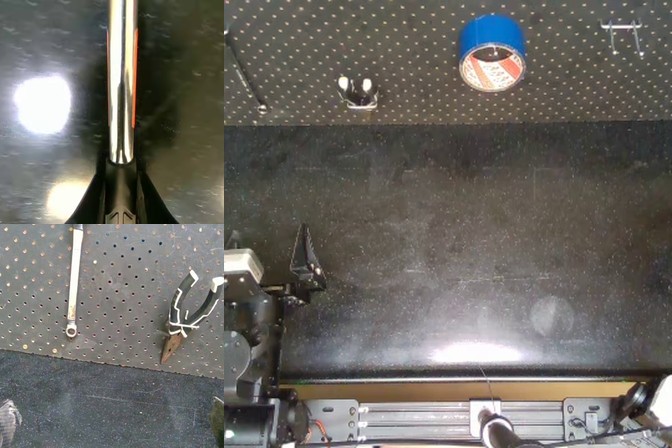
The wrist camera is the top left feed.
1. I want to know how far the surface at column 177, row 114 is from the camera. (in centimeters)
Approx. 8.3 cm
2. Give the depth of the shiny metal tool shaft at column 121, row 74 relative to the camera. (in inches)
Approx. 2.8 in
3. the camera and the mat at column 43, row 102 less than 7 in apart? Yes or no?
Yes
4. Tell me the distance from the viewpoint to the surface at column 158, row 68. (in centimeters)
Approx. 7.7 cm
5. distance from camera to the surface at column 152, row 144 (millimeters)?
Approx. 88 mm
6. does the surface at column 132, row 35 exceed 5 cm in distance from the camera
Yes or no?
Yes
